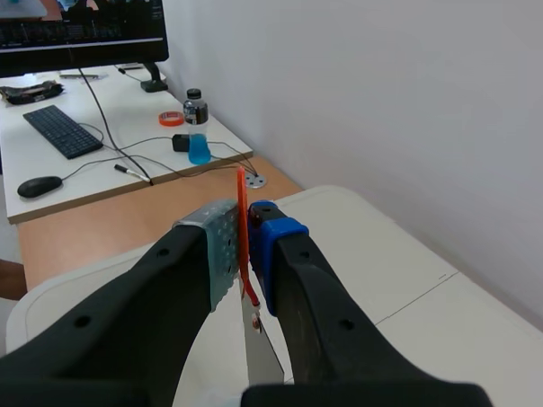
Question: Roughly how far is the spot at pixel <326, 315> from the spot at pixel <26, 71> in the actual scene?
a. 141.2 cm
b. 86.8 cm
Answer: a.

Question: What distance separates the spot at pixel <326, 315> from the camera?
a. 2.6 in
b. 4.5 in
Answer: a.

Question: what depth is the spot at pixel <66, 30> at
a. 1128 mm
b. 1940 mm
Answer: a.

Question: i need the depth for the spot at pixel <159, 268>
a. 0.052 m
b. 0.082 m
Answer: b.

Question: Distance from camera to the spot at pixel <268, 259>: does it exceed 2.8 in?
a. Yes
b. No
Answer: a.

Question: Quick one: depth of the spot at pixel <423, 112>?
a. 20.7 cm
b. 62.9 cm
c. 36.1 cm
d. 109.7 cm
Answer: b.

